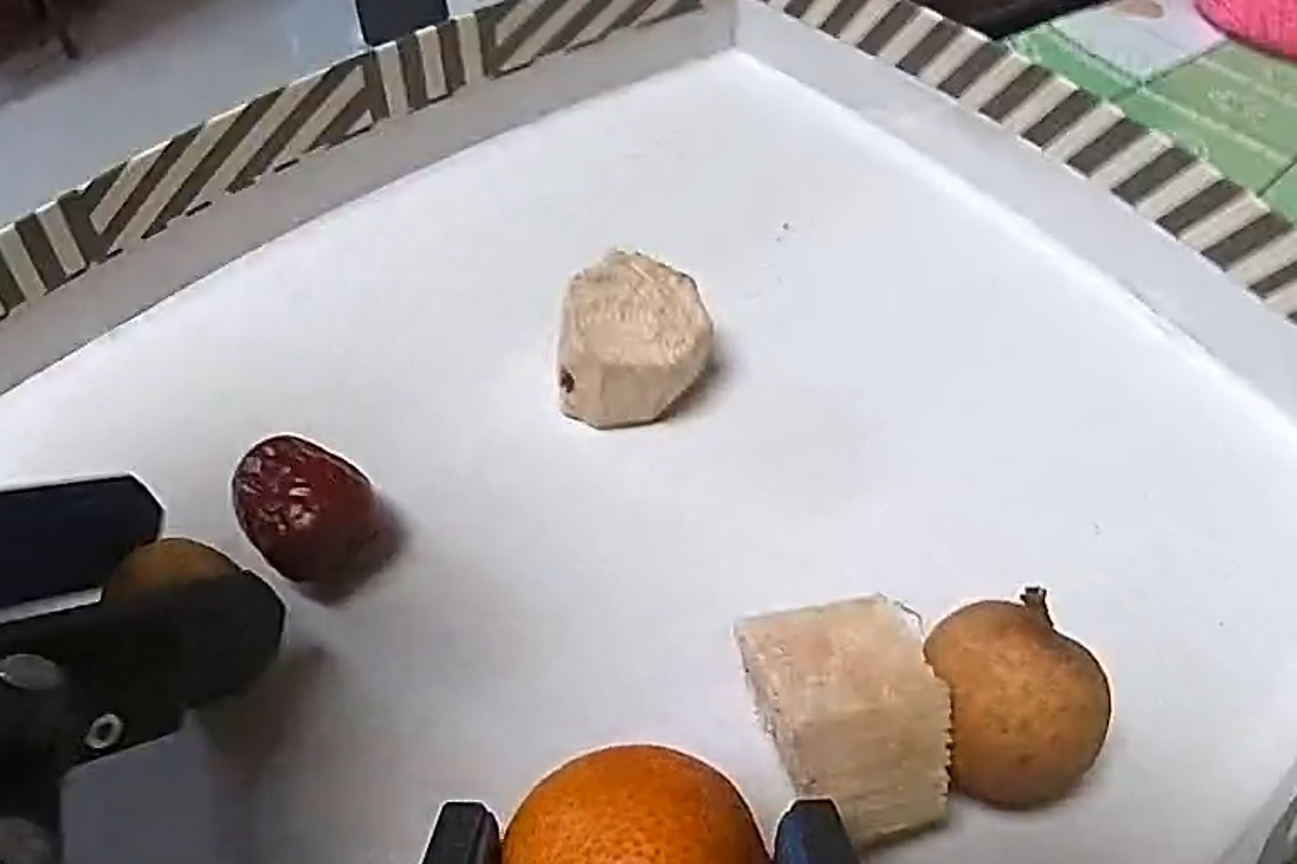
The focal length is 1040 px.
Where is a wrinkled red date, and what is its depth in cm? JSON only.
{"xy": [308, 508], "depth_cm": 15.6}
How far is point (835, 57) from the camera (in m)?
0.23
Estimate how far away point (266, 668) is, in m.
0.15
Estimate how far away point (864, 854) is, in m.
0.14
